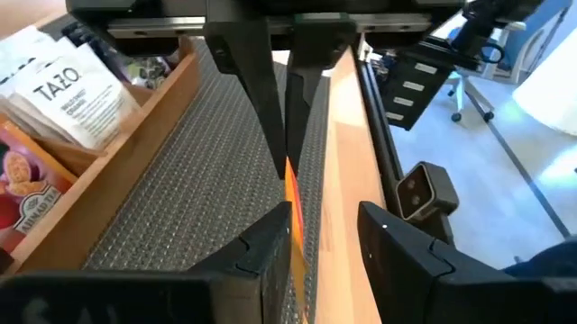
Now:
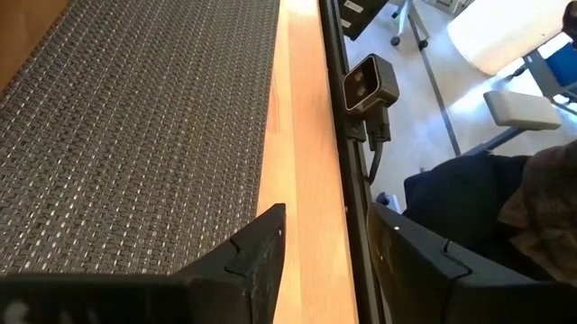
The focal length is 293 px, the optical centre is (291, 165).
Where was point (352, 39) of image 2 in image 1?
[407, 129]
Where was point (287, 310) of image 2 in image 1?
out of view
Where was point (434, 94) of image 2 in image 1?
[514, 166]
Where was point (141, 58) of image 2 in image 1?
[205, 191]
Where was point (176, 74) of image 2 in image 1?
[234, 202]
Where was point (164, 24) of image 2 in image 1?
[226, 158]
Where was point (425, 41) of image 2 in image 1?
[490, 113]
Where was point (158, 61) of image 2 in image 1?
[219, 192]
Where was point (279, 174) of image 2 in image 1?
[334, 298]
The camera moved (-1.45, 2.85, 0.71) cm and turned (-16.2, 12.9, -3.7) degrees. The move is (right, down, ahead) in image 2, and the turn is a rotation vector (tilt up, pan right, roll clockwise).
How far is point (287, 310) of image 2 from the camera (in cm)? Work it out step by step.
Match in image 1: out of view, so can't triangulate
Depth by eye ≈ 19.0 cm
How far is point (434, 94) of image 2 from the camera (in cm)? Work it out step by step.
Match in image 1: (514, 166)
Lens distortion: small
Without the rotation = (514, 166) rotated by (16.2, -12.9, 3.7) degrees = (431, 97)
Shift in x = 431 − 434 = -3 px, too small to triangulate
Depth by eye ≈ 240.6 cm
